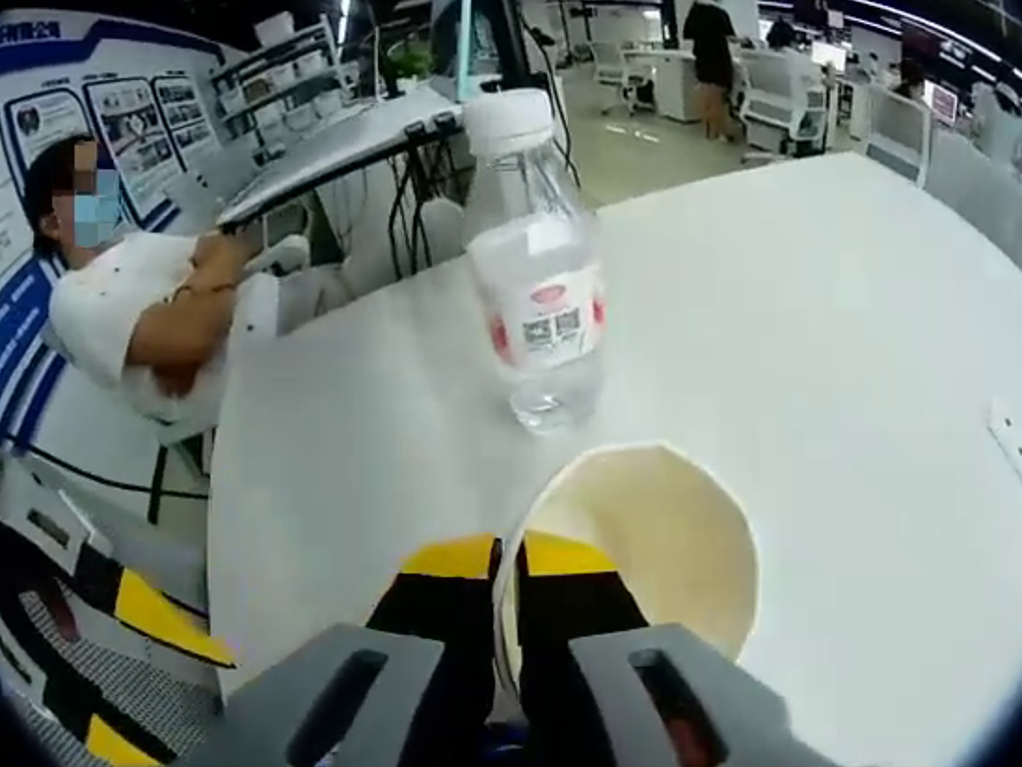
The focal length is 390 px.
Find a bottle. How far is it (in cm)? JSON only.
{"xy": [525, 228], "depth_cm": 13.5}
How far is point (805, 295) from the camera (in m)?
0.258
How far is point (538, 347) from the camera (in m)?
0.164
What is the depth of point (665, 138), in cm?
284.3
